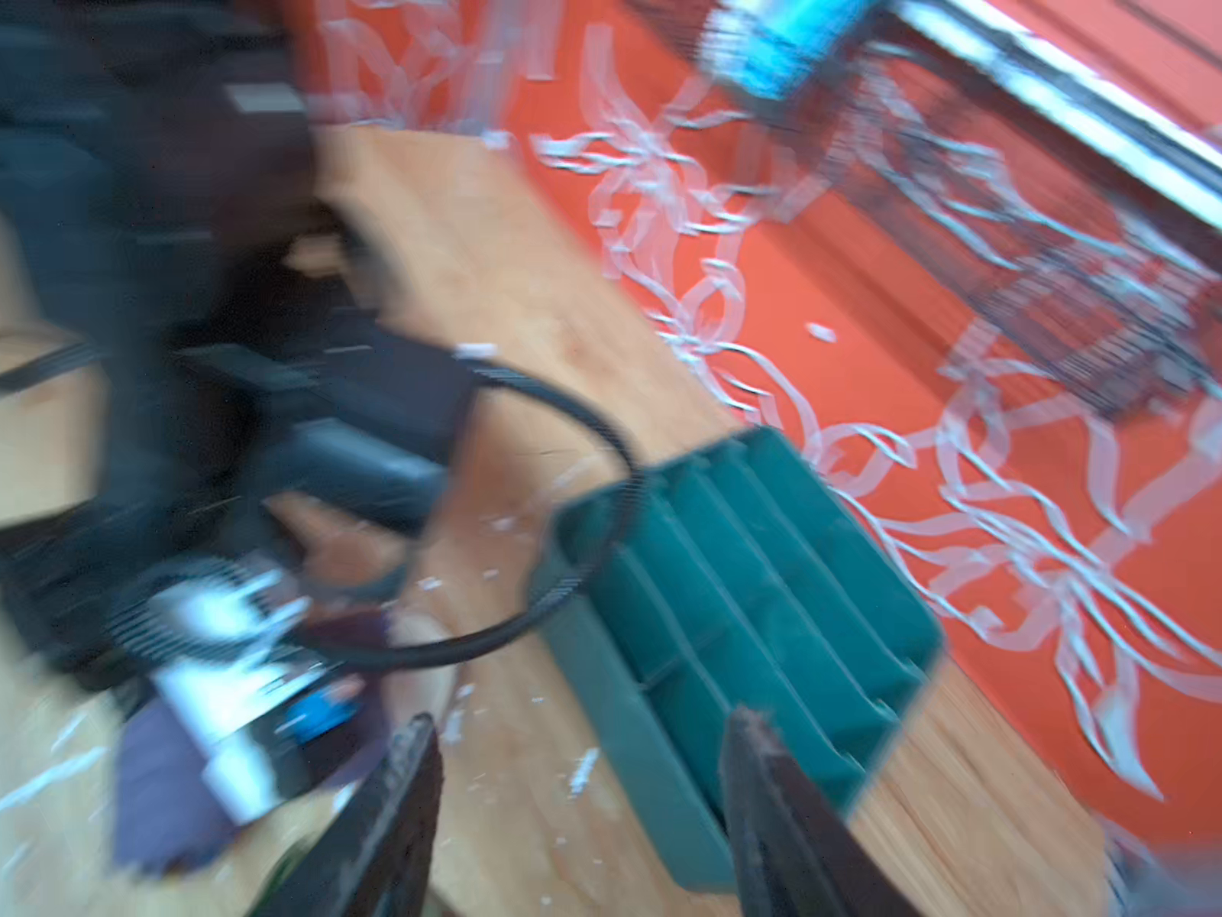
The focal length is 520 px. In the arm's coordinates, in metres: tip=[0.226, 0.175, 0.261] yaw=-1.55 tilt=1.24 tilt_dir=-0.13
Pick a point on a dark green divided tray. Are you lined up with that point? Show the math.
Dark green divided tray: at (746, 558)
Going straight down, the gripper lands at: (388, 873)
Gap right in the picture ~ 0.231 m
Gap up in the picture ~ 0.192 m
Picture right, in the arm's axes = (cos(yaw), sin(yaw)) = (cos(-1.55), sin(-1.55)) = (0.021, -1.000)
Picture up, in the arm's axes = (-sin(yaw), cos(yaw)) = (1.000, 0.021)
Move = gap right * picture right + gap up * picture up = 0.231 * (0.021, -1.000) + 0.192 * (1.000, 0.021) = (0.197, -0.227) m
New position = tip + move = (0.226, 0.175) + (0.197, -0.227) = (0.423, -0.052) m
Length of the move = sqrt(0.197**2 + (-0.227)**2) = 0.301 m
Lined up (within 0.02 m)? 0.301 >= 0.02, so no
